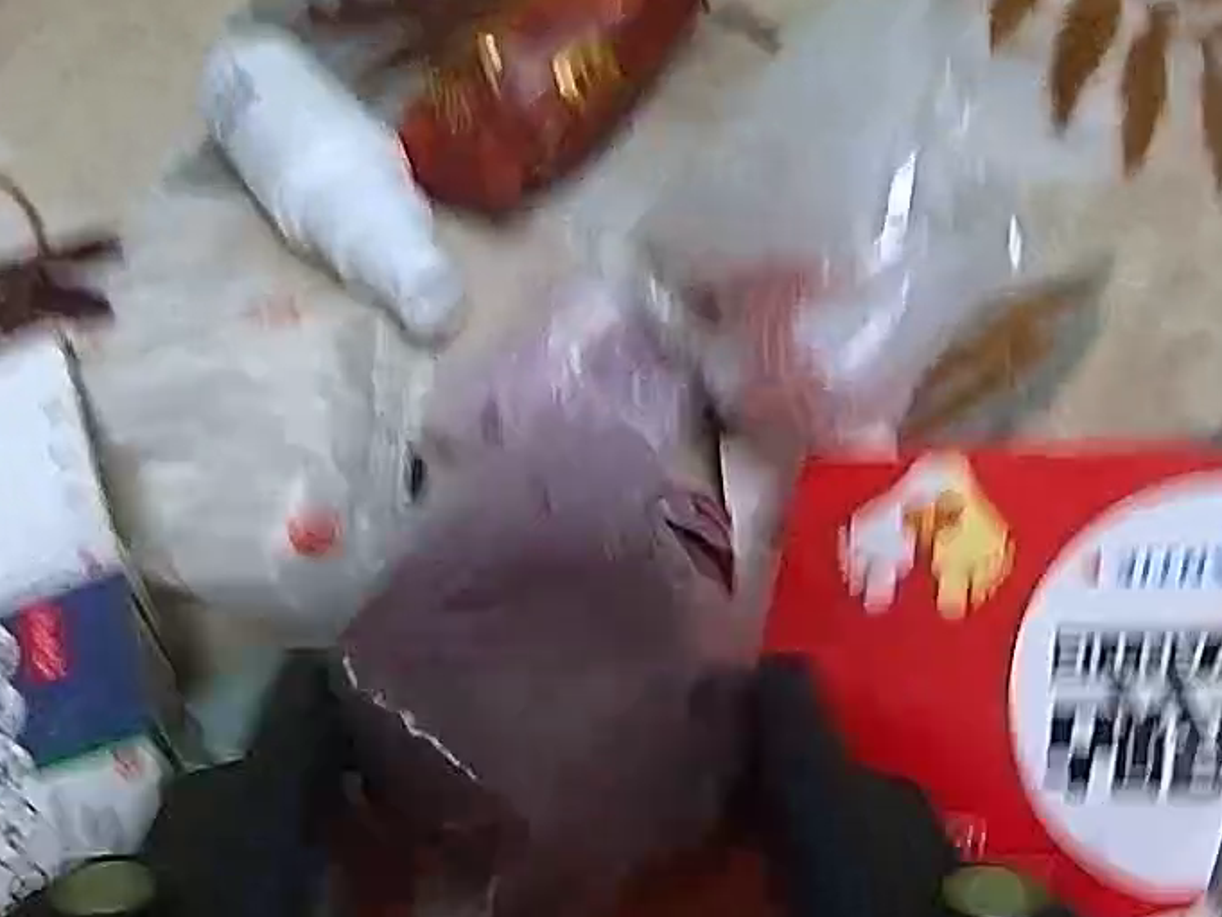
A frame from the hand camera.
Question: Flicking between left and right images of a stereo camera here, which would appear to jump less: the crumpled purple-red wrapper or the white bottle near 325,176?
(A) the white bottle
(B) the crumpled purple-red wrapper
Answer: A

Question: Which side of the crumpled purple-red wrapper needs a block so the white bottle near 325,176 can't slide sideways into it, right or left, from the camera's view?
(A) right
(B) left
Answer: B

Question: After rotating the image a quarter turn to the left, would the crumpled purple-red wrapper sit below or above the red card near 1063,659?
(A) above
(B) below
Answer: B

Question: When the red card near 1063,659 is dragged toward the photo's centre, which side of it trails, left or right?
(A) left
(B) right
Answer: B

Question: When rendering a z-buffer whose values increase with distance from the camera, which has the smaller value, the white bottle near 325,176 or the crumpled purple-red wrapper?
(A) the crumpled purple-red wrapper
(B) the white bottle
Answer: A

